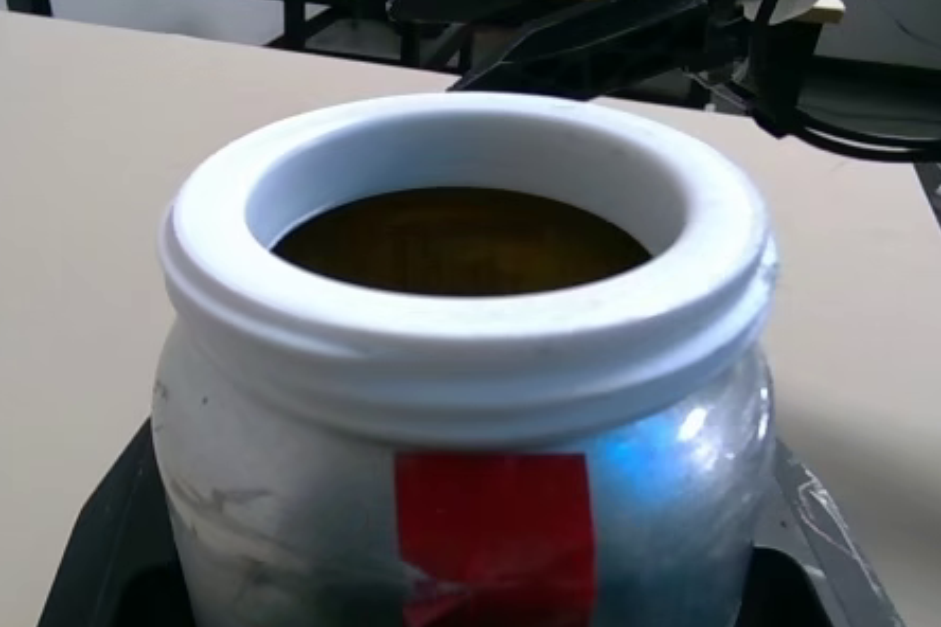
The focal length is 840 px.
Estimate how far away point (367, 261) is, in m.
0.101
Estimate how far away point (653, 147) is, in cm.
8.9
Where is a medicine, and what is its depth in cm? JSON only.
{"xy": [465, 403], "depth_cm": 6.4}
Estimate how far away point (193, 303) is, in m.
0.071
